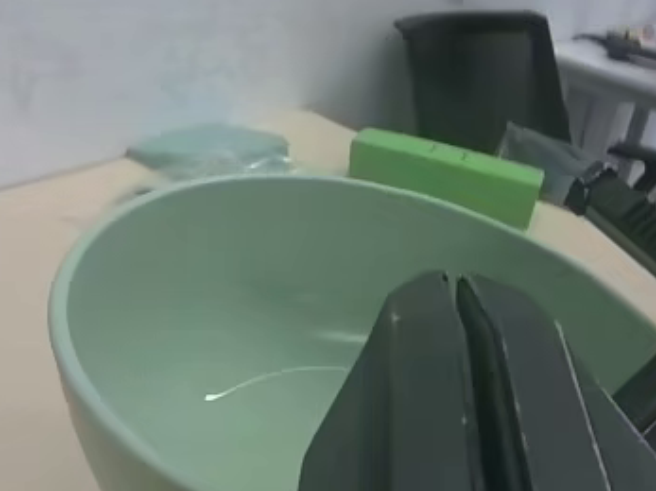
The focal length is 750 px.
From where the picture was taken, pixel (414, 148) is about 71.3 cm away.
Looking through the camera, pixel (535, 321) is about 7.6 cm away.
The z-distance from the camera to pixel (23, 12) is 58.4 cm.
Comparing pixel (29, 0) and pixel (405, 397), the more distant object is pixel (29, 0).
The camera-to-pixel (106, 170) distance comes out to 68.9 cm.
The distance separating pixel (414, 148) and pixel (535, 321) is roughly 64.9 cm.
